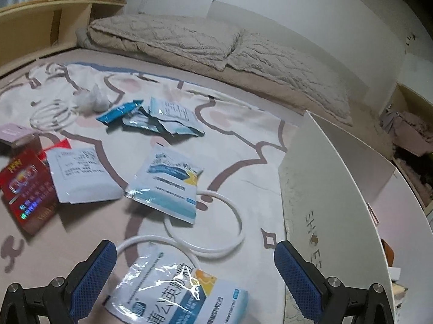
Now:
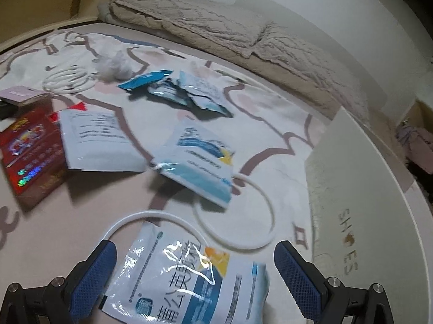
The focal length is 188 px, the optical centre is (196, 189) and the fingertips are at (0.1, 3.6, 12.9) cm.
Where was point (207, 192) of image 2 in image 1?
[174, 211]
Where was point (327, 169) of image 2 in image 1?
[296, 174]
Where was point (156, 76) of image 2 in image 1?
[129, 107]
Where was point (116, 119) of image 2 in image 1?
[96, 153]
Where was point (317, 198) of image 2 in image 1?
[288, 203]
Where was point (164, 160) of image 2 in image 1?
[137, 187]
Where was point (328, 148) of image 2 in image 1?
[297, 153]
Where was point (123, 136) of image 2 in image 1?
[102, 169]
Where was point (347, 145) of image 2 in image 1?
[311, 149]
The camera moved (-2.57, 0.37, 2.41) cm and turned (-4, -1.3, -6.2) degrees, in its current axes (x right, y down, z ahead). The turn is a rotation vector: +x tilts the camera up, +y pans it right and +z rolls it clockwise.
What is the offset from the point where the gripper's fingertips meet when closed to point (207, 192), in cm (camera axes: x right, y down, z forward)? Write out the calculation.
In image 1: (174, 211)
Lens distortion: small
Corrected for the turn = (174, 211) rotated by (4, 1.3, 6.2) degrees = (177, 196)
Disparity in x = 177 - 207 = -30 px
Pixels from centre = 177 - 196 = -19 px
Depth = (focal length × move right - pixels from centre × move ahead) / disparity = (188 × (-2.57) - (-19) × 2.41) / (-30) = (-483.16 - (-45.79)) / (-30) = -437.37 / (-30) = 14.6 cm
Right of the camera = (x - centre x) × depth / focal length = (207 - 196) × 14.6 / 188 = 0.9 cm
Down from the camera = (y - centre y) × depth / focal length = (192 - 189) × 14.6 / 188 = 0.2 cm
Offset = (right, down, depth) - fingertips = (0.9, 0.2, 14.6) - (0.1, 3.6, 12.9) = (0.8, -3.4, 1.7) cm
If I closed now, would that point be between the fingertips? no
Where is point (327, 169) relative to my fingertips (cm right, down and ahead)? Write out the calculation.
In image 1: (296, 174)
Lens distortion: too large to triangulate
Estimated depth ≈ 18.9 cm
Right of the camera ≈ 16.0 cm
Down from the camera ≈ -2.5 cm
Offset = (right, down, depth) - fingertips = (16.0, -2.5, 18.9) - (0.1, 3.6, 12.9) = (15.9, -6.1, 6.0) cm
If I closed now, would that point be between the fingertips? no
